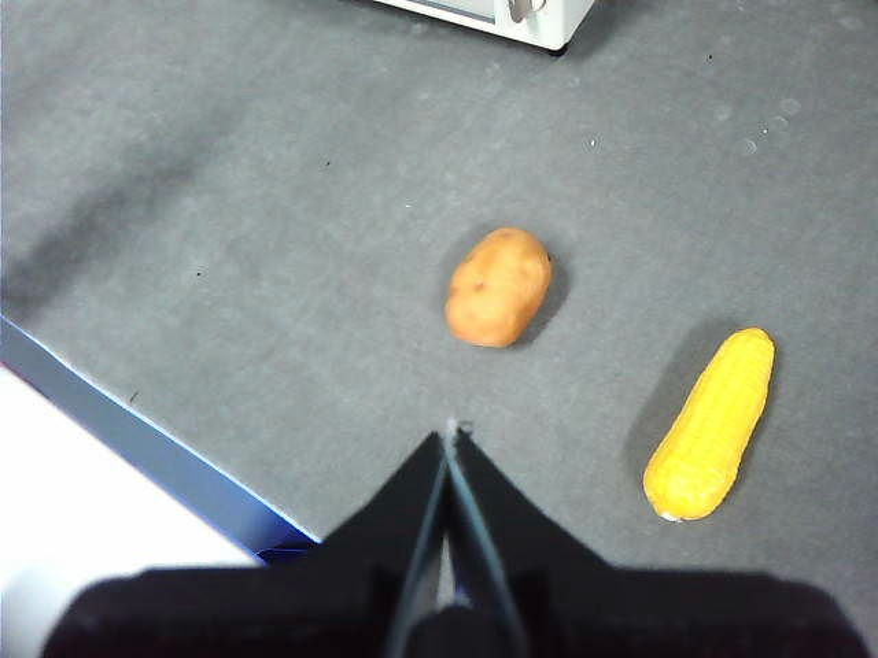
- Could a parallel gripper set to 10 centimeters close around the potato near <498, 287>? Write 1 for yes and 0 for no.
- 1
